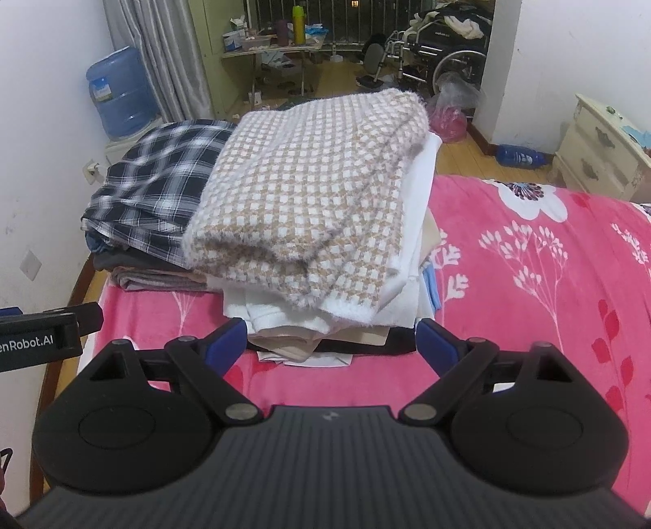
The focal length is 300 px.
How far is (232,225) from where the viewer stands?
24.8 centimetres

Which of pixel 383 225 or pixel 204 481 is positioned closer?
pixel 204 481

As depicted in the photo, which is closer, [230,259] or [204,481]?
[204,481]

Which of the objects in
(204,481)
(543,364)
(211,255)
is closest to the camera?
(204,481)

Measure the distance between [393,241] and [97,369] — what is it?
26.4 centimetres

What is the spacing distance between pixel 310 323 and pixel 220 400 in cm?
24.2

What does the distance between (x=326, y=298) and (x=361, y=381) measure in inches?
5.77

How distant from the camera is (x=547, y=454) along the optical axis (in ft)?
0.131

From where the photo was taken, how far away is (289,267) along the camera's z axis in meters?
0.268

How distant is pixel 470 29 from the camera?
119.0 centimetres

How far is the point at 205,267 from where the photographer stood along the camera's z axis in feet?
0.931

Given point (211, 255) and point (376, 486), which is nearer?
point (376, 486)

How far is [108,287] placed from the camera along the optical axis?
43.0 cm

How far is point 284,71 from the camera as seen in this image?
7.512 ft

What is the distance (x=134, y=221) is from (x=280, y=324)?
9.52 inches

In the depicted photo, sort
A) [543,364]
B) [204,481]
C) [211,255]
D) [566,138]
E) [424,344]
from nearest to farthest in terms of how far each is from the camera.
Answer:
1. [204,481]
2. [543,364]
3. [424,344]
4. [211,255]
5. [566,138]

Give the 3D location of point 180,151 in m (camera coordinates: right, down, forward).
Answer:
(-0.218, -0.171, 0.379)

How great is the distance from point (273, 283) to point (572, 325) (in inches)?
17.93

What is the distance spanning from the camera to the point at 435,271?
0.447 meters

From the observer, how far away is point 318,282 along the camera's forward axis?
0.266 metres

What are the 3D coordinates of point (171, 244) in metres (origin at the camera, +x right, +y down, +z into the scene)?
(-0.204, -0.032, 0.351)

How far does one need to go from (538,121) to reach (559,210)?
1.222 m

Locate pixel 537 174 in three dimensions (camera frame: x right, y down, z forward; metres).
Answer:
(1.253, -0.577, 1.466)
